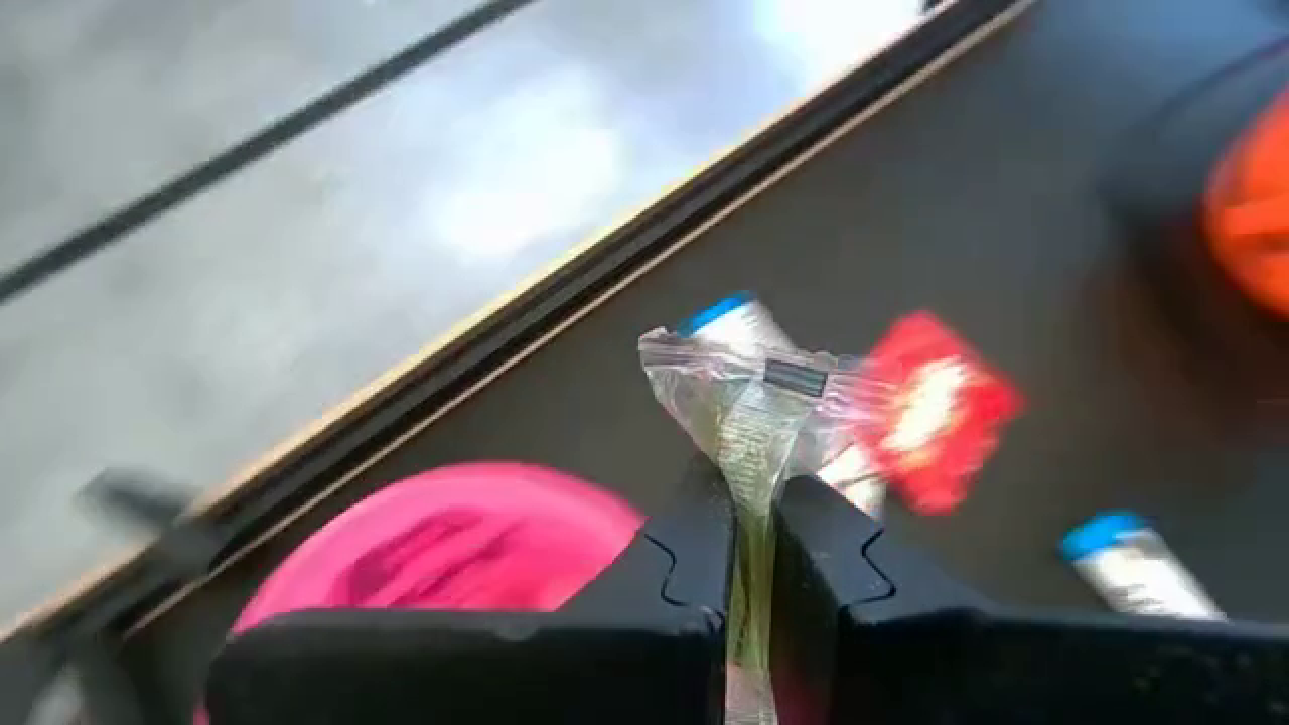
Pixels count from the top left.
**Question:** will need to grip the red packet located at column 929, row 436, how wide is it
In millimeters, please. Digits only.
**Answer:** 74

**Question:** From this vantage point, how far off is the red packet located at column 929, row 436 in millimeters? Digits only.
**Answer:** 332

